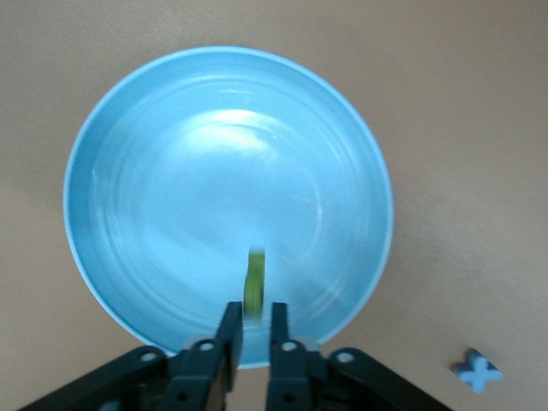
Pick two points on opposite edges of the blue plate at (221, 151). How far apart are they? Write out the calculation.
True span ~ 19.5 cm
Edges: (66, 174), (391, 234)
Span in pixels = sqrt((391 - 66)**2 + (234 - 174)**2) = 330 px
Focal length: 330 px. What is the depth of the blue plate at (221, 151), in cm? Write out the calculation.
Distance from the camera = focal length * true span / span in pixels = 330 * 19.5 / 330 = 19.5 cm
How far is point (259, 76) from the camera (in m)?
0.189
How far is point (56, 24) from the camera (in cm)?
20.1
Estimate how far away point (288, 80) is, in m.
0.188
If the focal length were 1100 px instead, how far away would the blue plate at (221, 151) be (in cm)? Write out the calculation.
Distance from the camera = focal length * true span / span in pixels = 1100 * 19.5 / 330 = 65.0 cm
